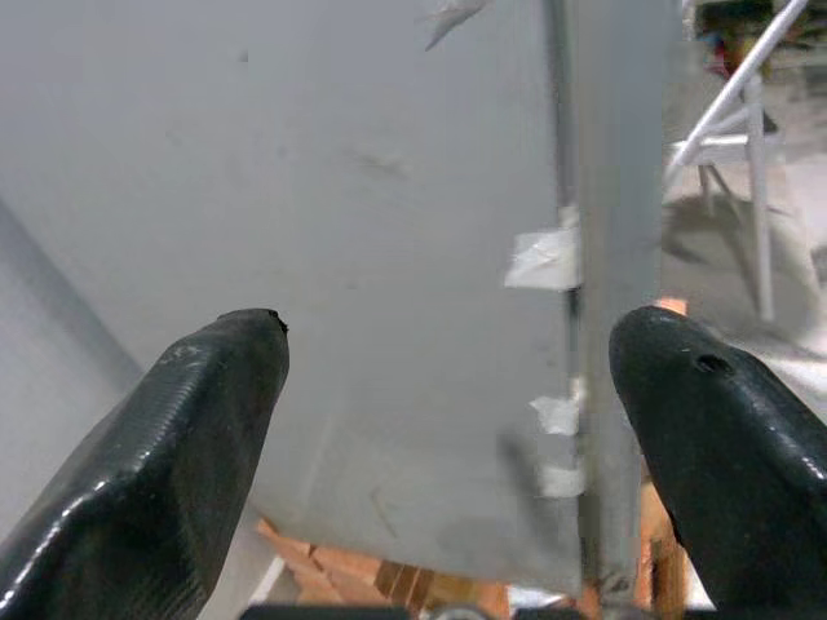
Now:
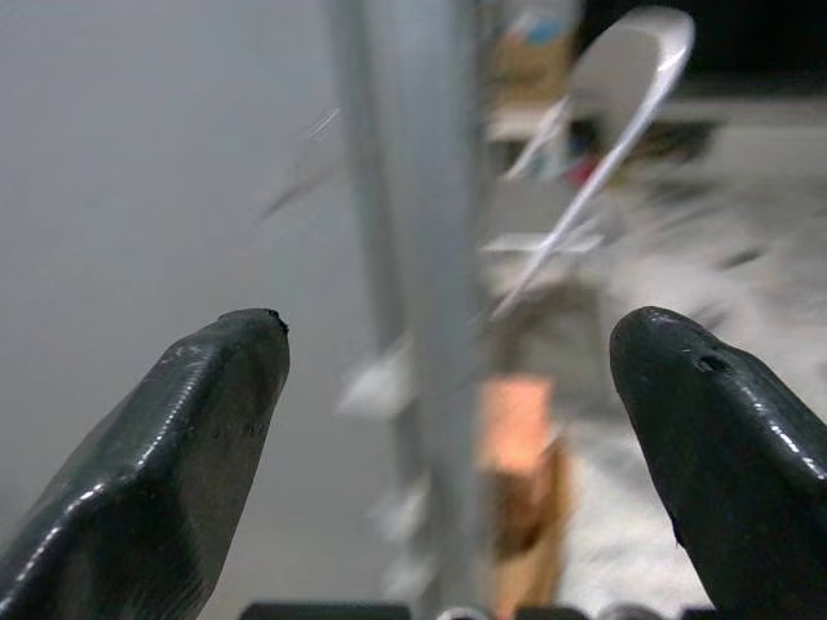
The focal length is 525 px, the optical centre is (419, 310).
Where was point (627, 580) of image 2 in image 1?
hidden
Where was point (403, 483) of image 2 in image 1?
[569, 371]
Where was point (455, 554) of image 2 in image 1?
[622, 452]
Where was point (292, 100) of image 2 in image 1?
out of view
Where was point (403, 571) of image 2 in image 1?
[563, 469]
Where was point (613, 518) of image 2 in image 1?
hidden
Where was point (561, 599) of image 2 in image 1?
hidden
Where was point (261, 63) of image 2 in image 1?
out of view
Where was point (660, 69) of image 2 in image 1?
out of view
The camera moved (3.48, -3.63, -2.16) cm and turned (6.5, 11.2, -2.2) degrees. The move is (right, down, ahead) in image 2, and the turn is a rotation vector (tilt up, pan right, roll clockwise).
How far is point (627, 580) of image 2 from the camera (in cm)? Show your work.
Same point in image 1: hidden, so can't triangulate
Depth by eye ≈ 83.2 cm
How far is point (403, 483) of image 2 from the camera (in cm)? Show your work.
Same point in image 1: (569, 371)
Lens distortion: small
With the camera's turn undone = (569, 371) rotated by (-6.5, -11.2, 2.2) degrees = (461, 433)
Disparity in x = 461 - 403 = 58 px
Pixels from centre = 461 - 419 = 42 px
Depth = (focal length × move right - pixels from centre × move ahead) / disparity = (525 × 3.48 - 42 × (-2.16)) / 58 = (1827 - (-90.72)) / 58 = 1917.72 / 58 = 33.1 cm
